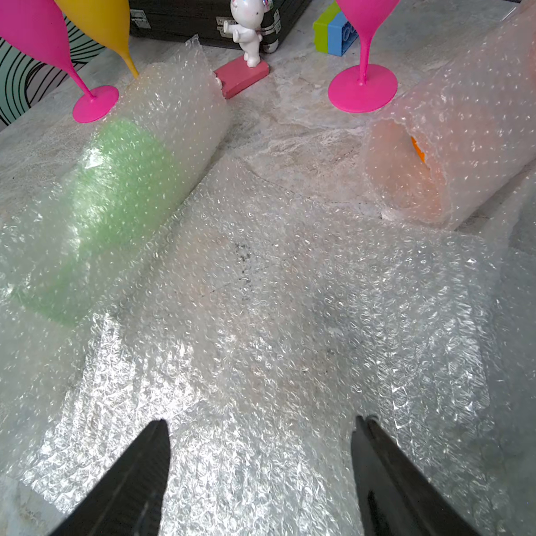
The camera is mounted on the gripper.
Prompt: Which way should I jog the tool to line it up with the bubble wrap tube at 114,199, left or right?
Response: Left.

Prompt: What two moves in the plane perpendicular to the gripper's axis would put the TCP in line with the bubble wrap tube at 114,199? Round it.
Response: Left 12 centimeters, up 2 centimeters.

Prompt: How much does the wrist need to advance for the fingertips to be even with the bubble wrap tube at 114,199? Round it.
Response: 19 centimeters.

